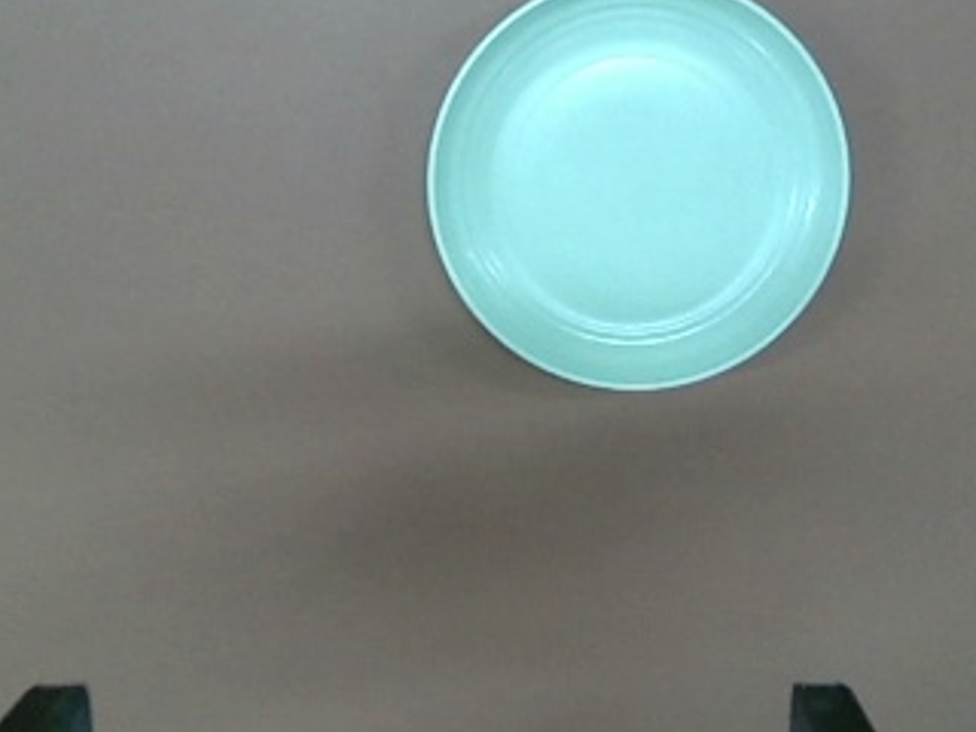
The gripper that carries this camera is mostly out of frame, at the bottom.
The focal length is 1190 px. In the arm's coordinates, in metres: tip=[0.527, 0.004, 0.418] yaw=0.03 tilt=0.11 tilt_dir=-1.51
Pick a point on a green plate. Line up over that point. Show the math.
Green plate: at (638, 181)
Going straight down, the gripper lands at: (494, 218)
Offset right in the image ≈ 0.071 m
Offset up in the image ≈ 0.016 m
Image right, in the arm's axes = (cos(yaw), sin(yaw)) = (cos(0.03), sin(0.03)) = (1.000, 0.030)
Image up, in the arm's axes = (-sin(yaw), cos(yaw)) = (-0.030, 1.000)
Move = offset right × image right + offset up × image up = 0.071 × (1.000, 0.030) + 0.016 × (-0.030, 1.000) = (0.071, 0.018) m
Target = tip + move = (0.527, 0.004) + (0.071, 0.018) = (0.598, 0.022) m
Distance to move = √(0.071² + 0.018²) = 0.073 m
Lined up before the move (within 0.02 m)? 0.073 ≥ 0.02, so no
